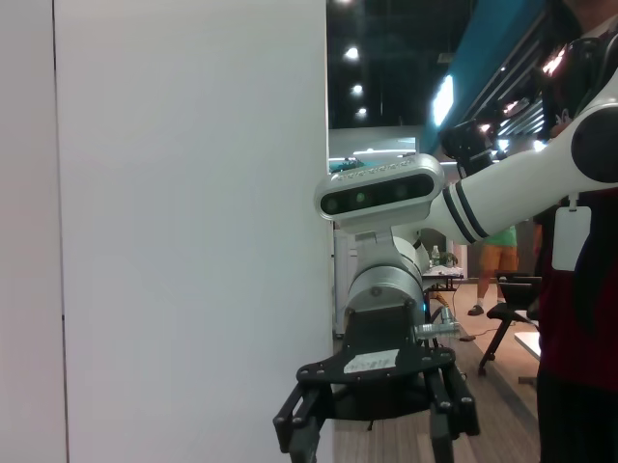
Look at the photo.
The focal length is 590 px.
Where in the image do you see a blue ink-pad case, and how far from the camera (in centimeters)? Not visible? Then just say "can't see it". can't see it
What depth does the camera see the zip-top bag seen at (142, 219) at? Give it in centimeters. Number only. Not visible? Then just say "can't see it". can't see it
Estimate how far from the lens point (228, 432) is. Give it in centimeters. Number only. 82.5
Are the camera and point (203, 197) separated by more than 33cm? Yes
